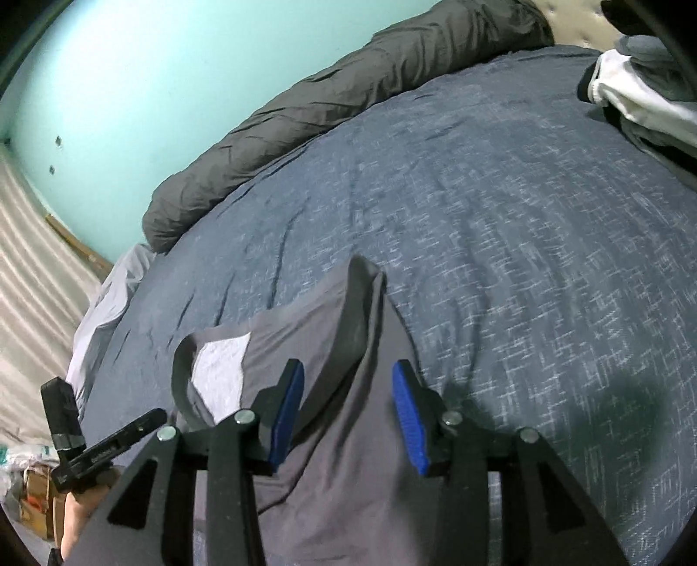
Between point (490, 435) and point (127, 272), the one closer to the camera is point (490, 435).
Between point (231, 202) and point (193, 274), the more distant from the lens is point (231, 202).
Looking through the camera, point (260, 248) is about 15.9 inches away.
The distance from the camera to point (373, 139) is 17.9 inches.
The distance from the camera to point (258, 245) is 16.4 inches.
distance from point (127, 272) to point (231, 202) is roughly 33.4 inches
